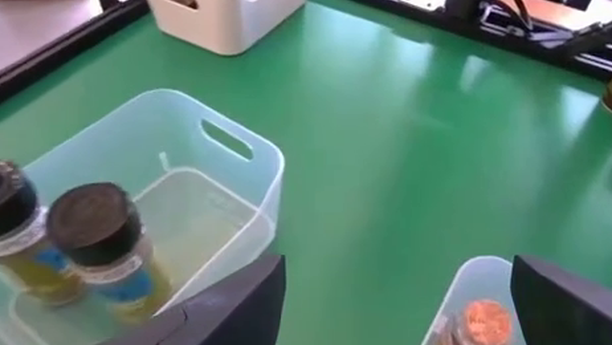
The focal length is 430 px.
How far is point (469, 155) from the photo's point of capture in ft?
1.378

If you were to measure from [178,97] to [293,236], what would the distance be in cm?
14.2

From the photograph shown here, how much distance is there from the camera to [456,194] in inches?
15.24

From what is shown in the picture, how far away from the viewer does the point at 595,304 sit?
0.226 feet

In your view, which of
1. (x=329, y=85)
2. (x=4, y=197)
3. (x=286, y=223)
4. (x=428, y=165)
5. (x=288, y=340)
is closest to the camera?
(x=4, y=197)

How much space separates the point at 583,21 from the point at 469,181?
38.2 cm

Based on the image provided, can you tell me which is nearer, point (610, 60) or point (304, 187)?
point (304, 187)

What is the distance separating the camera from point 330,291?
0.322 m

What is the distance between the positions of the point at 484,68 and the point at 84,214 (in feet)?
1.524

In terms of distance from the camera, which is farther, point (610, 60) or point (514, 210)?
point (610, 60)

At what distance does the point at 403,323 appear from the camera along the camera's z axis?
304mm

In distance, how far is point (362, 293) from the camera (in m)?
0.320

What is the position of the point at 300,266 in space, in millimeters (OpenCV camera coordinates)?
(-4, 74, 337)

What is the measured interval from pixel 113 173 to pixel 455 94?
1.174 feet

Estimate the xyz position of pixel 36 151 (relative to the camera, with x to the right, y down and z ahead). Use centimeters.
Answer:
(-24.5, -1.8, 41.8)

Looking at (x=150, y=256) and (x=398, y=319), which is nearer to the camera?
(x=150, y=256)

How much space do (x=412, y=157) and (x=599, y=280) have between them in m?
0.195

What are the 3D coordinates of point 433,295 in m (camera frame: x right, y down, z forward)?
(0.099, 0.095, 0.319)

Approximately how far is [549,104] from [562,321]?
479 millimetres

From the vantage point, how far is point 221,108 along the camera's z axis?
18.22 inches

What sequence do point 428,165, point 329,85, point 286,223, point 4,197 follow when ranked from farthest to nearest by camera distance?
point 329,85, point 428,165, point 286,223, point 4,197

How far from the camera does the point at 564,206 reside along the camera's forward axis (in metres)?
0.378

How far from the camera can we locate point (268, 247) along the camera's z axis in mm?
348
